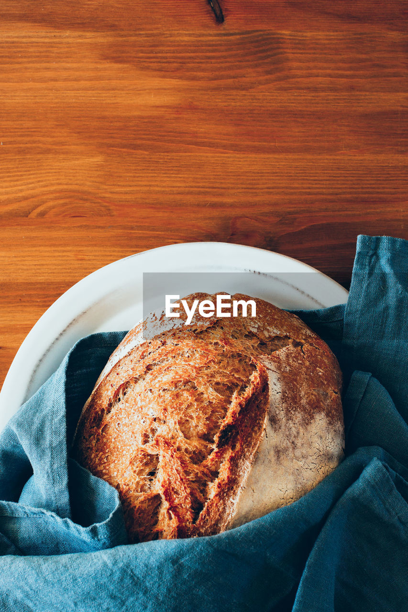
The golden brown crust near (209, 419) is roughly 20.0 centimeters across.
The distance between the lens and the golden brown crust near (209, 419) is 40.5 centimeters.
